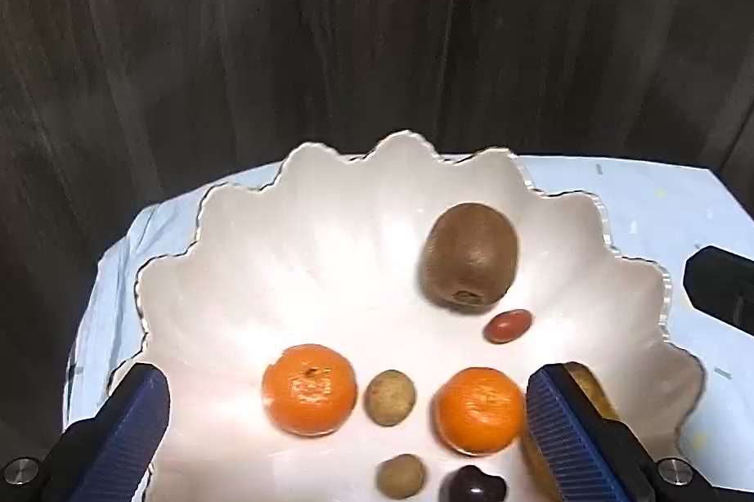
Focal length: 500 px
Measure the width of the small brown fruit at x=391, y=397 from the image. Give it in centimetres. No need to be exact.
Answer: approx. 3 cm
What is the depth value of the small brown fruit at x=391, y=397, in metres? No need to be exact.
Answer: approx. 0.24 m
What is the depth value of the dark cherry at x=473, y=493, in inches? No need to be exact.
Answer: approx. 8 in
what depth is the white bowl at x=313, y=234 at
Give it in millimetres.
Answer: approx. 303 mm
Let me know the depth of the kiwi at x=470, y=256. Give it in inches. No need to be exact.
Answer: approx. 11 in
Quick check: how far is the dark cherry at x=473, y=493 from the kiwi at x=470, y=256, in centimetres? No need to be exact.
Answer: approx. 13 cm
